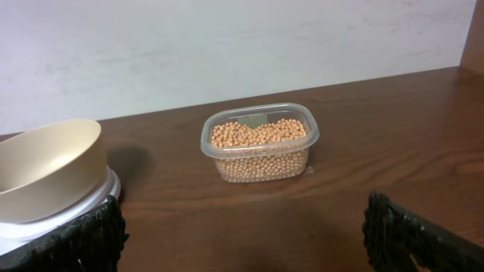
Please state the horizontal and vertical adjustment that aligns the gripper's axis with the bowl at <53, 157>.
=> left by 292mm and down by 118mm
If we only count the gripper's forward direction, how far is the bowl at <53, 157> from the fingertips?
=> ~255mm
